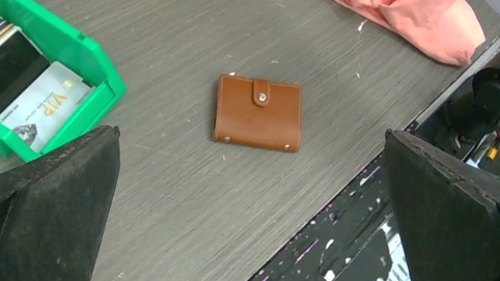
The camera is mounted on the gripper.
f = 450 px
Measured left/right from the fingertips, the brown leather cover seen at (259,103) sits 0.005 m right.
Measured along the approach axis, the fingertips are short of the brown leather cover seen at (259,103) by 0.236 m.
